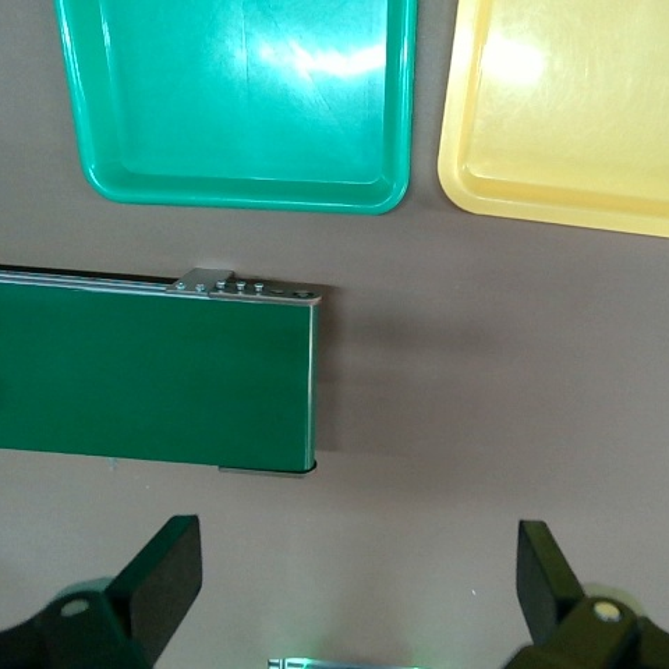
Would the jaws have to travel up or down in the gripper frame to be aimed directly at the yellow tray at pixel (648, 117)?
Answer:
up
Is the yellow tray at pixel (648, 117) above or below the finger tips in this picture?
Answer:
above
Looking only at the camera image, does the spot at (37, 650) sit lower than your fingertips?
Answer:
yes
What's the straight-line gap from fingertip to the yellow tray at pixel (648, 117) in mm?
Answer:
391 millimeters
